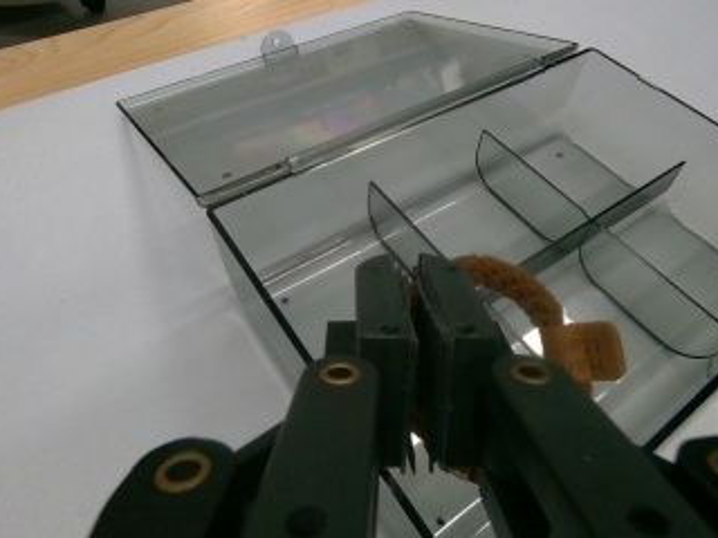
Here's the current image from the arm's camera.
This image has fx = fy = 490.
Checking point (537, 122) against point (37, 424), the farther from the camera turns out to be point (537, 122).
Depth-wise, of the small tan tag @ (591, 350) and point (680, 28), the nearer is the small tan tag @ (591, 350).
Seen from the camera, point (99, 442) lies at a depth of 15 centimeters.
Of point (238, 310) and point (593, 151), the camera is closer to point (238, 310).
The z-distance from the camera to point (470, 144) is 20 centimeters.
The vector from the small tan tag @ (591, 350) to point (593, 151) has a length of 17 centimeters.
